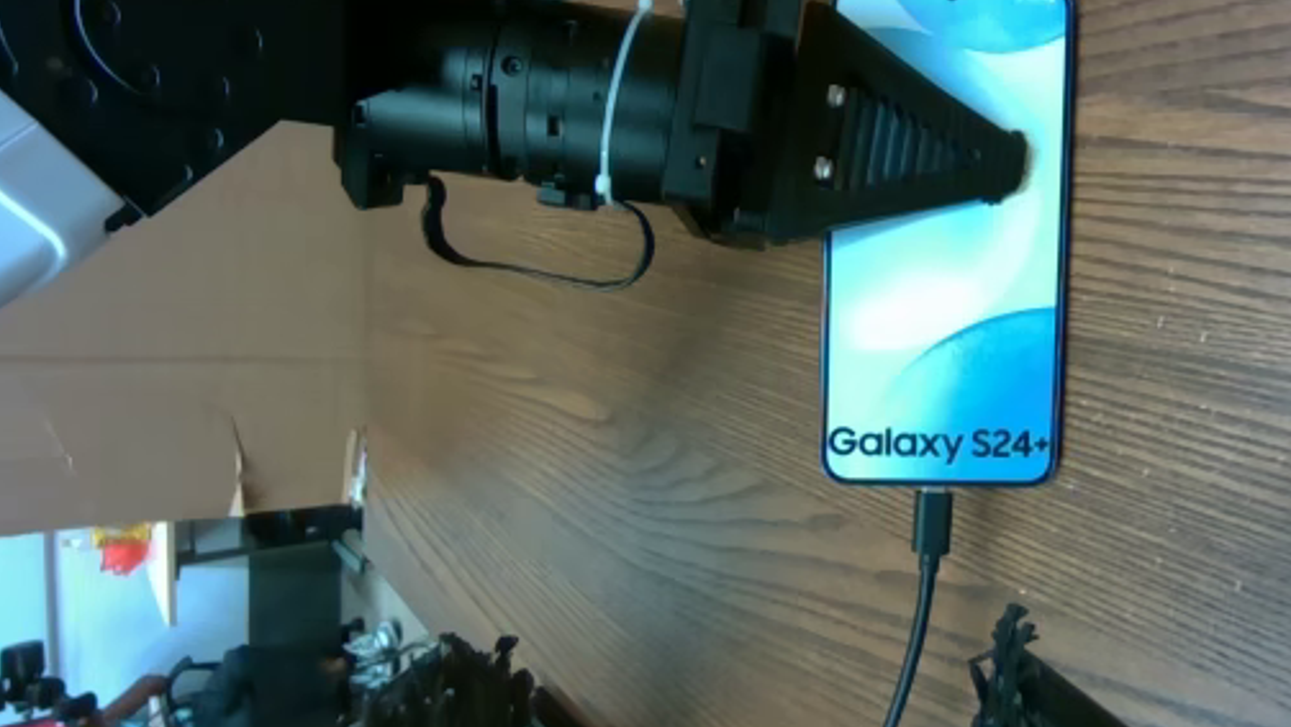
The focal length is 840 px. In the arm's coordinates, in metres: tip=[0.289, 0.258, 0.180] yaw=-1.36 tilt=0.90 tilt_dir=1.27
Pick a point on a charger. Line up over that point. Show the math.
Charger: pixel (935, 527)
Going straight down, the gripper lands at: (1279, 498)
Offset right in the picture ≈ -0.096 m
Offset up in the picture ≈ -0.020 m
Picture right, in the arm's axes = (cos(yaw), sin(yaw)) = (cos(-1.36), sin(-1.36)) = (0.209, -0.978)
Picture up, in the arm's axes = (-sin(yaw), cos(yaw)) = (0.978, 0.209)
Move = offset right · picture right + offset up · picture up = -0.096 · (0.209, -0.978) + (-0.020) · (0.978, 0.209) = (-0.040, 0.090) m
New position = tip + move = (0.289, 0.258) + (-0.040, 0.090) = (0.249, 0.348) m
Distance to move = √((-0.040)² + 0.090²) = 0.098 m
Already lined up (within 0.02 m)? 0.098 ≥ 0.02, so no
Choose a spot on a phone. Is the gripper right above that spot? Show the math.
Phone: pixel (943, 232)
Going straight down, the gripper lands at: (1279, 498)
Offset right in the picture ≈ -0.087 m
Offset up in the picture ≈ 0.077 m
Picture right, in the arm's axes = (cos(yaw), sin(yaw)) = (cos(-1.36), sin(-1.36)) = (0.209, -0.978)
Picture up, in the arm's axes = (-sin(yaw), cos(yaw)) = (0.978, 0.209)
Move = offset right · picture right + offset up · picture up = -0.087 · (0.209, -0.978) + 0.077 · (0.978, 0.209) = (0.057, 0.101) m
New position = tip + move = (0.289, 0.258) + (0.057, 0.101) = (0.346, 0.359) m
Distance to move = √(0.057² + 0.101²) = 0.116 m
Lined up (within 0.02 m)? 0.116 ≥ 0.02, so no
